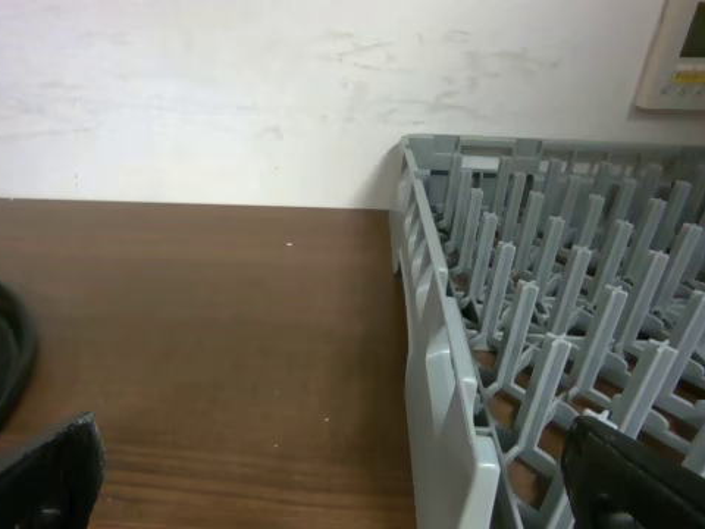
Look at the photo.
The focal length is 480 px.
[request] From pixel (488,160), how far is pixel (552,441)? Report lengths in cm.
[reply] Close to 36.6 cm.
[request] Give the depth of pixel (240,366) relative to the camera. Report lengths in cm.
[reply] 35.8 cm or so.
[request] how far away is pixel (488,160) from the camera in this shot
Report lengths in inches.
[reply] The depth is 22.9 in.
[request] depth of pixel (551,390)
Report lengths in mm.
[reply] I'd estimate 264 mm.
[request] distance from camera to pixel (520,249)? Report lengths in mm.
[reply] It's about 490 mm away.
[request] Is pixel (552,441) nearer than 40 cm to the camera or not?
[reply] yes
